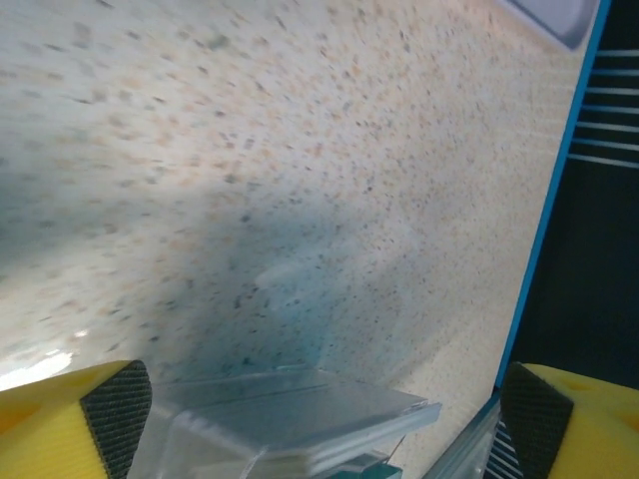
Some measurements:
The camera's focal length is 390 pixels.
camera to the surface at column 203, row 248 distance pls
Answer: Roughly 14.2cm.
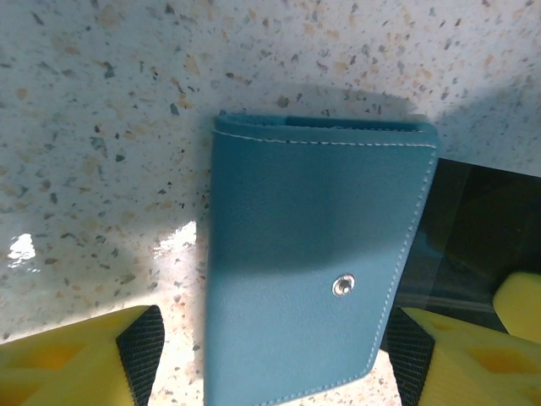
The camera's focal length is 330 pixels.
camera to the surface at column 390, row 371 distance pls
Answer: Roughly 17.4cm.
